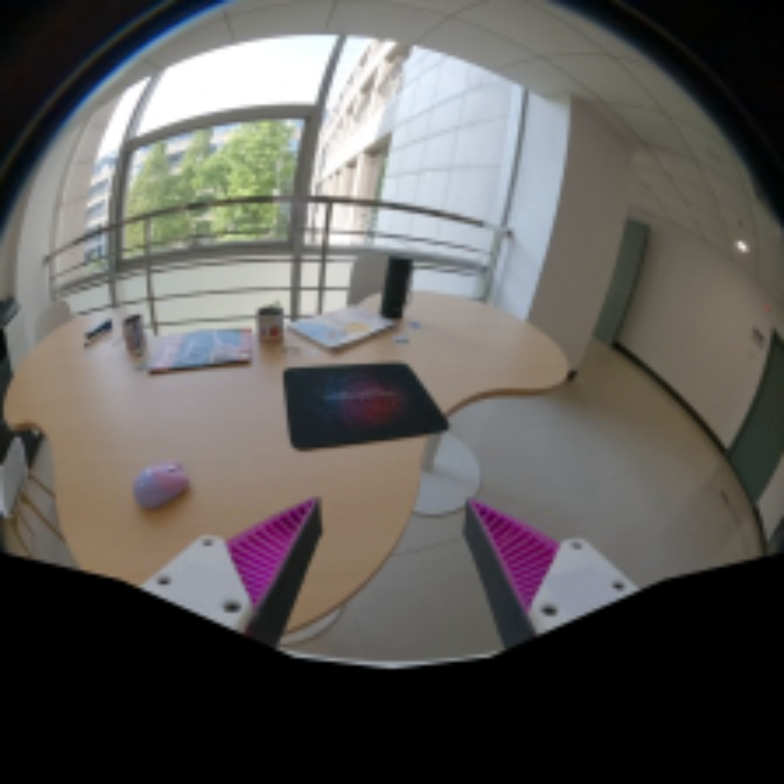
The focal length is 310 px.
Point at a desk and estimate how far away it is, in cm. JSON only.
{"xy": [211, 414], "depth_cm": 50.3}
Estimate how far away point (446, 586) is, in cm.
98.2
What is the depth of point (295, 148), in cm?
142.5
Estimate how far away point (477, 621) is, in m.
0.85
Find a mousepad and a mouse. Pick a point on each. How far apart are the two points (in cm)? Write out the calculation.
Mousepad: pixel (365, 404), depth ~ 60.2 cm
Mouse: pixel (162, 484), depth ~ 32.4 cm
Gap in the image plane ~ 29.2 cm
Depth gap = 60.2 - 32.4 = 27.8 cm
Distance = sqrt(gap in the image plane**2 + depth gap**2) = sqrt(29.2**2 + 27.8**2) = 40.3 cm
